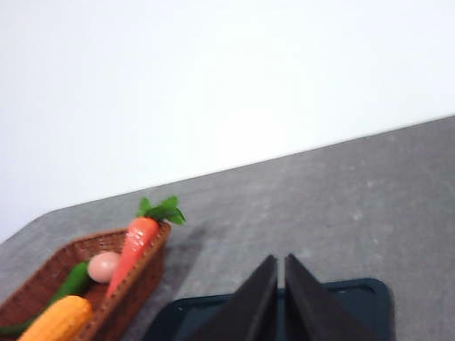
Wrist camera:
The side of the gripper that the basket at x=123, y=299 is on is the left.
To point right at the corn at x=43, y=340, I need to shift 25.2 centimeters left and 25.0 centimeters down.
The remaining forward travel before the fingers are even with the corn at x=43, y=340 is 22.6 centimeters.
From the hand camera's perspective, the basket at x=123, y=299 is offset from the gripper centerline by 22.8 centimeters down.
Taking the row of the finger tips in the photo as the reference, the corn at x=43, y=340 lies below it.
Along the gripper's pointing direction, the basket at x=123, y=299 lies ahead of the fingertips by 26.6 centimeters.
